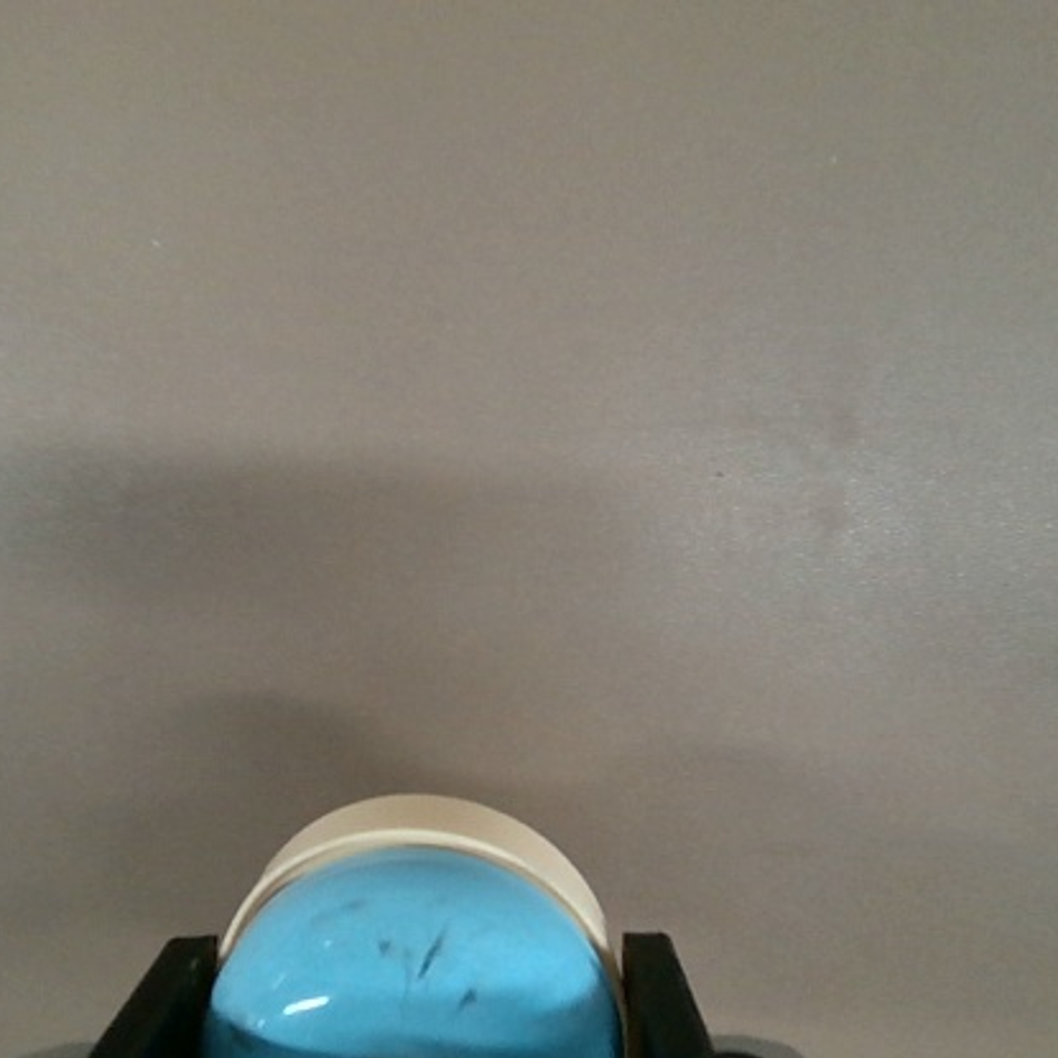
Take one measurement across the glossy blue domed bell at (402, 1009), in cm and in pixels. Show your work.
Real span ≈ 5.5 cm
Endpoints: (210, 1009), (620, 1009)
Span in the image = 620 − 210 = 410 px
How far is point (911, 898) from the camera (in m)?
0.24
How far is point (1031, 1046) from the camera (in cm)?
24.0
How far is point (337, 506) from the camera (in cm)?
23.7
